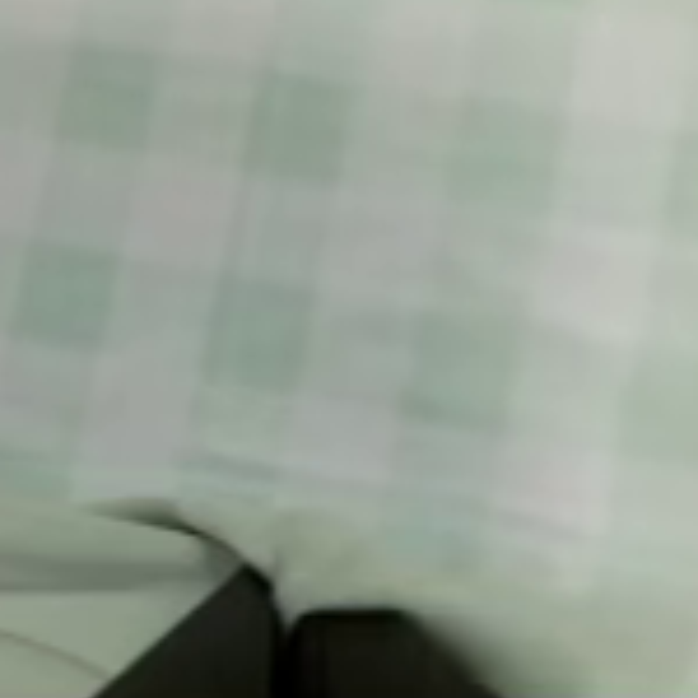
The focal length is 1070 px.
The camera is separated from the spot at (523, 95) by 15.9 inches.
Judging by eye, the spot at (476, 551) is 15.1 inches from the camera.
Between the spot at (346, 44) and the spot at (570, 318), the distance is 5.3 inches.
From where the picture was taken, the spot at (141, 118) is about 16.4 inches away.
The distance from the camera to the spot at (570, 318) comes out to 15.4 inches.
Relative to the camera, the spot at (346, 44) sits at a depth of 16.2 inches.
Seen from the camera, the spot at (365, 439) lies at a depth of 15.4 inches.
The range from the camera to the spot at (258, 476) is 15.5 inches.
